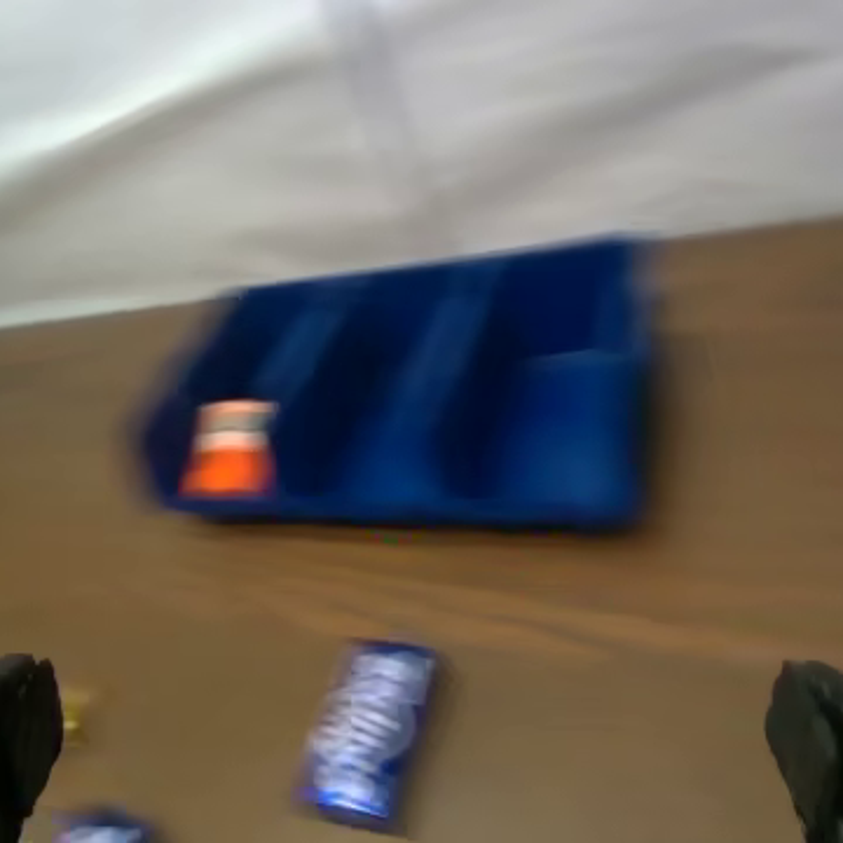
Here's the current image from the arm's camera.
TCP correction for the blue candy at pixel column 373, row 727: left 2.4 cm / down 19.1 cm
fingers to the blue candy at pixel column 373, row 727 forward along the approach axis: 15.2 cm
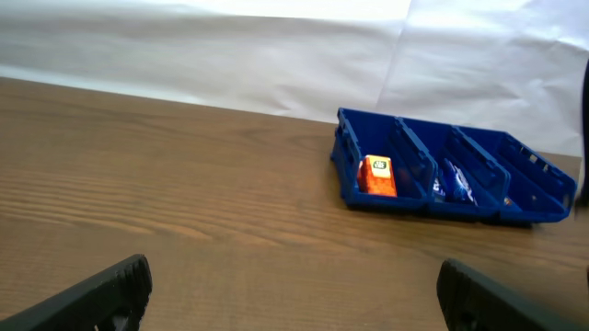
fingers to the tray at pixel column 442, row 208 forward along the approach axis: 25.8 cm
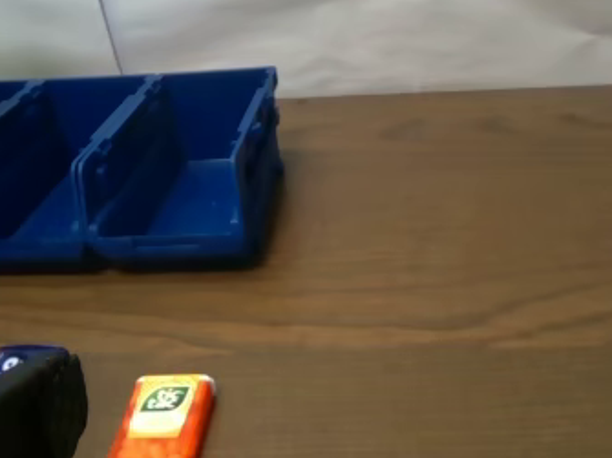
fingers to the orange box at pixel column 161, row 426 forward along the approach axis: 10.7 cm
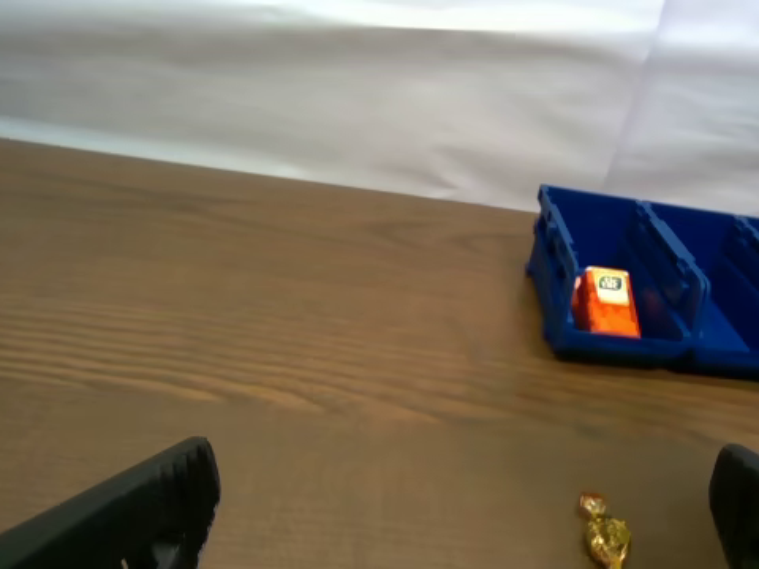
fingers to the orange candy at pixel column 609, row 301 forward along the approach axis: 28.1 cm
